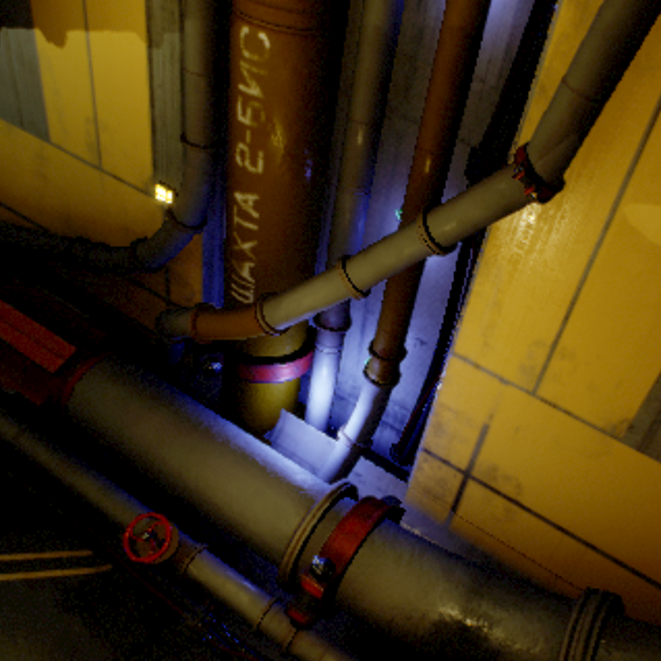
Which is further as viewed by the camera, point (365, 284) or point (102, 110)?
point (102, 110)

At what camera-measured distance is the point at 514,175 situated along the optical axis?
134 inches

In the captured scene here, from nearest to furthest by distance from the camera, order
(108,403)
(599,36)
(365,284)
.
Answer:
(599,36) < (365,284) < (108,403)

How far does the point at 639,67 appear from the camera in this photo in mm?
3249

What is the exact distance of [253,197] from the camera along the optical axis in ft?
16.1

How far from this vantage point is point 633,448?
4.27m

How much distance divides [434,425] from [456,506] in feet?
2.71

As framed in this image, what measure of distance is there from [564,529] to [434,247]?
2.56 m

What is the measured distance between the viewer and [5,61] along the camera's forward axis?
20.7 feet

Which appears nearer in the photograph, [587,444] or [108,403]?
[587,444]

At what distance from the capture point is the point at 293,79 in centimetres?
435

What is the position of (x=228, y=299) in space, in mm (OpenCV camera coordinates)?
(-819, -253, 5647)

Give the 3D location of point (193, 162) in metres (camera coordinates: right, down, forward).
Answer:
(-0.99, -1.25, 5.10)

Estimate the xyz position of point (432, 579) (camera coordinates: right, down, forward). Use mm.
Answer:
(724, 1742, 4551)

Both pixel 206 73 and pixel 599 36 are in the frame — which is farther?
pixel 206 73

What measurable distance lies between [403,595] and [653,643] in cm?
163

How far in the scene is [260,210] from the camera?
4952mm

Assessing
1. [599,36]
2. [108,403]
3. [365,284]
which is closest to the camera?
[599,36]

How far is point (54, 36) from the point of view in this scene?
5767 mm

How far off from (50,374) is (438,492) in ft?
11.5

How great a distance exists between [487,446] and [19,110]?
5.27 m

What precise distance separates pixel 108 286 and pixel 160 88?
8.11 feet

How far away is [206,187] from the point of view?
17.2 ft
